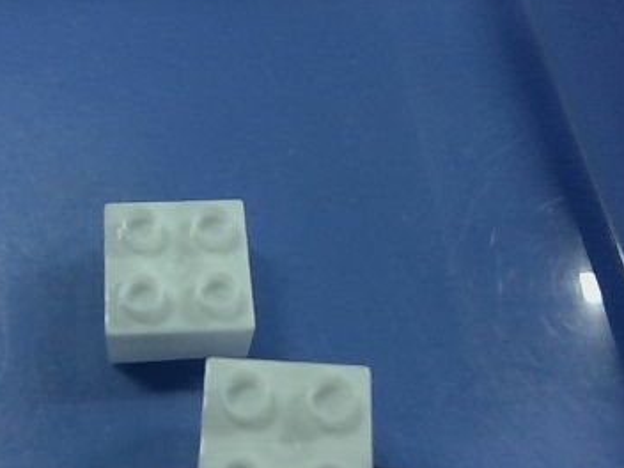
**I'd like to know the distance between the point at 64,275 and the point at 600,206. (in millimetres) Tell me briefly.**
Looks like 141 millimetres.

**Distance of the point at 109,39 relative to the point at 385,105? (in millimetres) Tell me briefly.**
About 81 millimetres, straight-line.

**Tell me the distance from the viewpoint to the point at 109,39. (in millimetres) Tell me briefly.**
Somewhere near 231 millimetres.

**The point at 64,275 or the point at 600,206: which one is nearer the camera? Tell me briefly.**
The point at 64,275 is in front.

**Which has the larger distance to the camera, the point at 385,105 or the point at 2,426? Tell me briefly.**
It's the point at 385,105.

